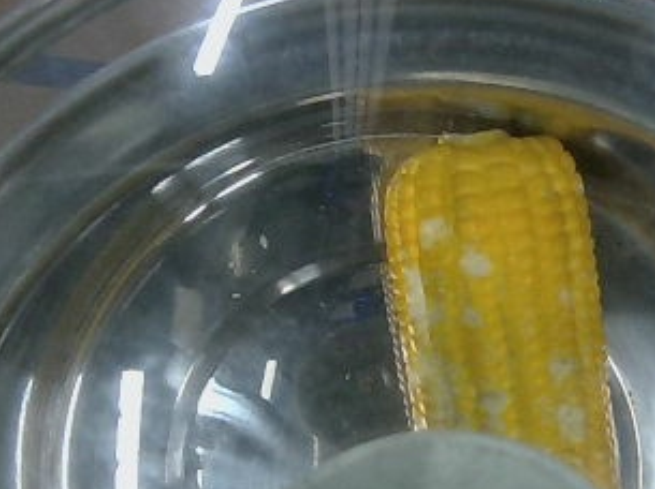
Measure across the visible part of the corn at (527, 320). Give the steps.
True size ≈ 4.9 cm
Edges: (396, 333), (601, 313)
Apparent size = √((601 − 396)² + (333 − 313)²) = 206 px
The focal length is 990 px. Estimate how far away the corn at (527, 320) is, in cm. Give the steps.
Distance = focal length × true size ÷ apparent size = 990 × 4.9 ÷ 206 = 23.5 cm
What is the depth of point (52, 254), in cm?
21.0
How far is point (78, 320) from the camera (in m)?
0.23
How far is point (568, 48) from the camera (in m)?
0.20
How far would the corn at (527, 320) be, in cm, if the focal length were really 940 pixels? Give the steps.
Distance = focal length × true size ÷ apparent size = 940 × 4.9 ÷ 206 = 22.4 cm
